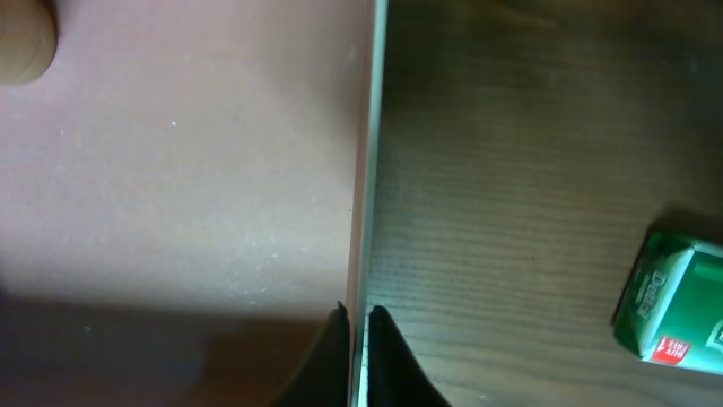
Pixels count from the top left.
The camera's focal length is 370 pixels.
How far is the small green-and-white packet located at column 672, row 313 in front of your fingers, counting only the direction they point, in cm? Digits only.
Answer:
4.9
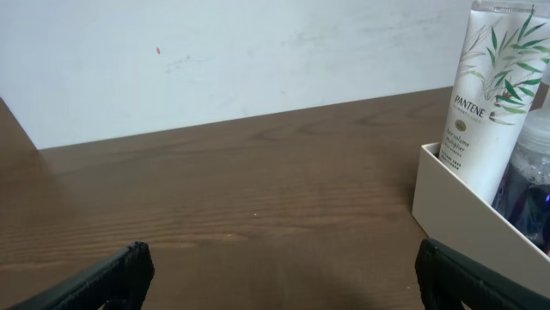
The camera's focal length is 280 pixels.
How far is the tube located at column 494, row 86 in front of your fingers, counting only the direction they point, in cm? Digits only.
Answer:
12.3
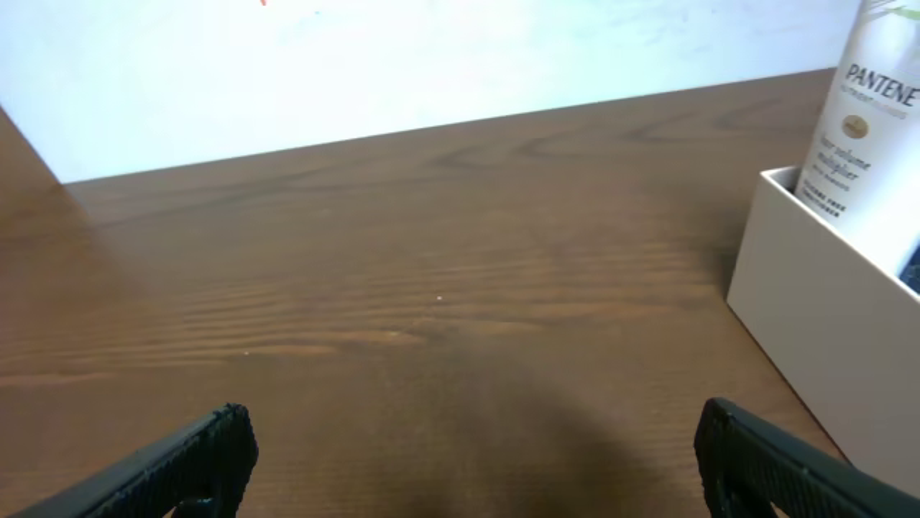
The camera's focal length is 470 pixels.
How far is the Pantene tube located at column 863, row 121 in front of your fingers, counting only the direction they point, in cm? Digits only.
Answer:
11.6
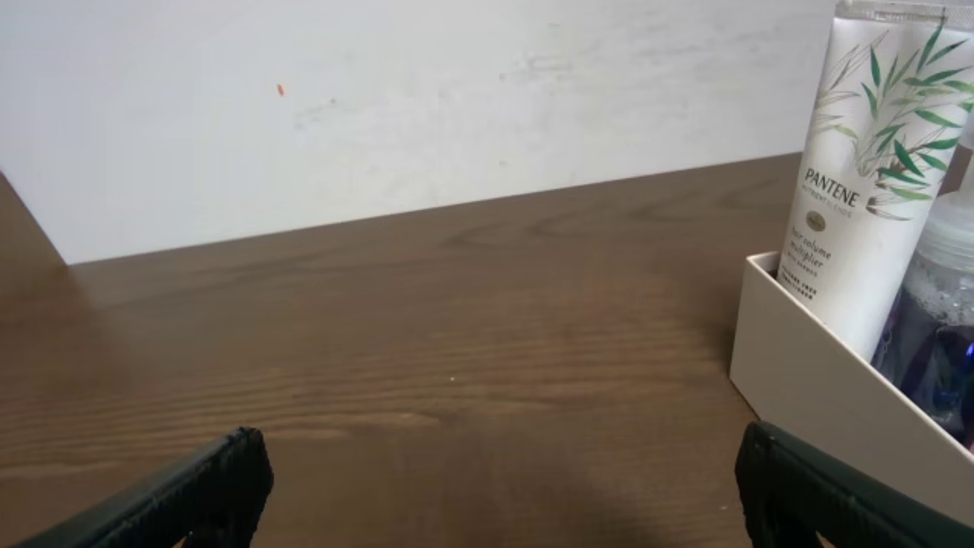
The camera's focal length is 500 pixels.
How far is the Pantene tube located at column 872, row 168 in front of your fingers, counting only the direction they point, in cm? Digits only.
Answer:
12.2
